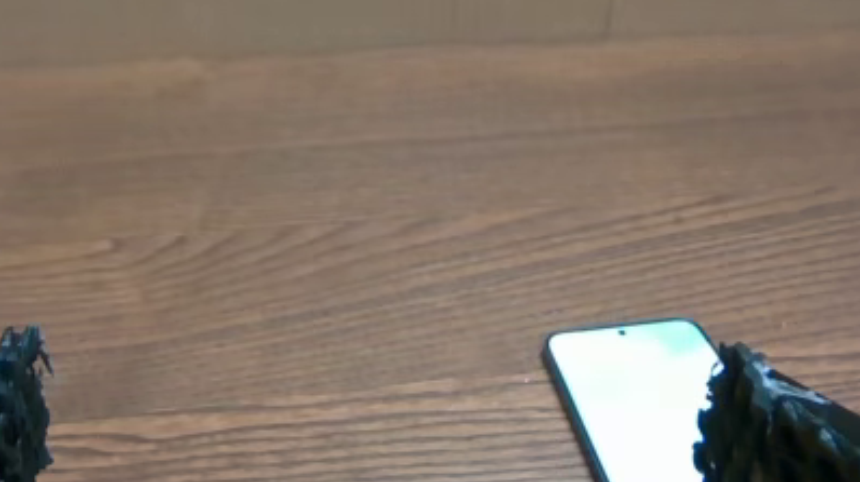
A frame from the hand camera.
<question>How far is the phone from where the fingertips are? Round it.</question>
<answer>25cm</answer>
